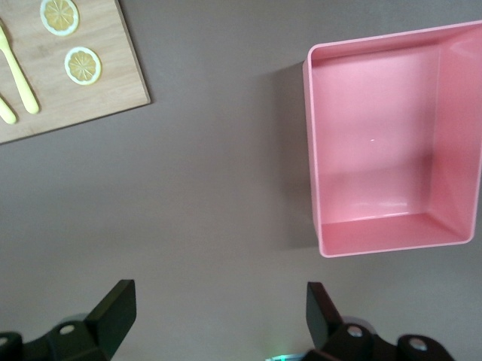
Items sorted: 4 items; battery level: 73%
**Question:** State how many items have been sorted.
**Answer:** 4 items

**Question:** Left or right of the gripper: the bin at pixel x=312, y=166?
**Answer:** right

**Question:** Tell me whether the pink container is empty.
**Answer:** Yes, it looks empty.

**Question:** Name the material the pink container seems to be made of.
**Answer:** Plastic

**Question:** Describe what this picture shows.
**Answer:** A grey surface holds an empty pink container on the right and a wooden-looking board with citrus slices and pale yellow utensils at the top left, with black gripper fingers at the bottom edge.

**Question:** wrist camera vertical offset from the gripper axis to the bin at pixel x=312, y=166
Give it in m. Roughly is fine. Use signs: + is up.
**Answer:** 0.05

